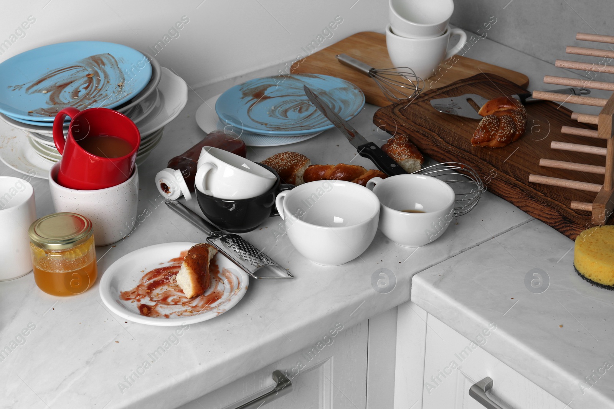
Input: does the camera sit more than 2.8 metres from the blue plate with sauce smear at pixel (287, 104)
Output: No.
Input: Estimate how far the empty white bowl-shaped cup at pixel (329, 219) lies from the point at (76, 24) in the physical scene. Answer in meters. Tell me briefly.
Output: Roughly 0.55 metres.
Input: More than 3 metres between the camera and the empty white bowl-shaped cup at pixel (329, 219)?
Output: No.
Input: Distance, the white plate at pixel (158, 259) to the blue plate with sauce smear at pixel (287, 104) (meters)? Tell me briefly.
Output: Straight line: 0.43 metres.
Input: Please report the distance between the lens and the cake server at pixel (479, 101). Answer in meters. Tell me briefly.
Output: The camera is 1.38 metres from the cake server at pixel (479, 101).
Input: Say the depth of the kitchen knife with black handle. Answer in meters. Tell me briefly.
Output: 1.30 metres, roughly.
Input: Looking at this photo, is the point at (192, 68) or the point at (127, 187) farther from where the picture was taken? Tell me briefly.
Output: The point at (192, 68) is more distant.
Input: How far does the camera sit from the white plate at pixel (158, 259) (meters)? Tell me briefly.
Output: Depth: 1.11 metres.
